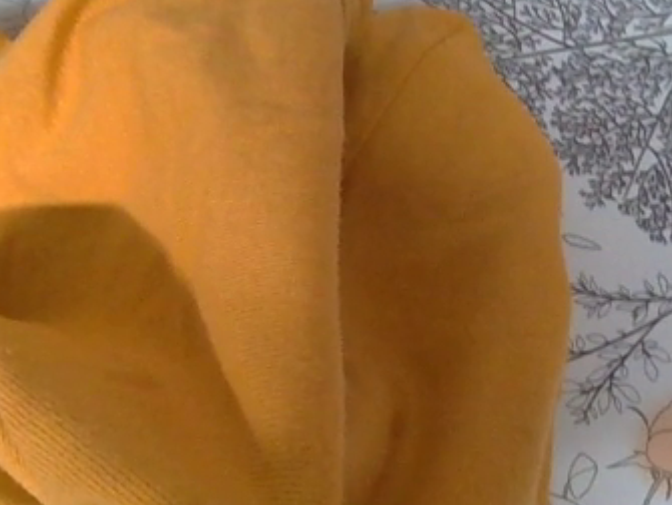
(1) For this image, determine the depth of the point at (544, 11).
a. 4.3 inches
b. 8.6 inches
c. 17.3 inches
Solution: b.
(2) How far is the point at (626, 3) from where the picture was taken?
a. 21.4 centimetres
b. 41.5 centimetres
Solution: a.
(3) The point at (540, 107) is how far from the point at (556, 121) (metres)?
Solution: 0.006 metres
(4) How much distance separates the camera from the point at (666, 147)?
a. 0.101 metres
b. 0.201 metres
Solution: b.
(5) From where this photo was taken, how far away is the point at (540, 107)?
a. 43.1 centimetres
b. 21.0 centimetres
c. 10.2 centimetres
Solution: b.
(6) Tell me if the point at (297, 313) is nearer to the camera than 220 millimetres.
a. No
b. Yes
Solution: b.
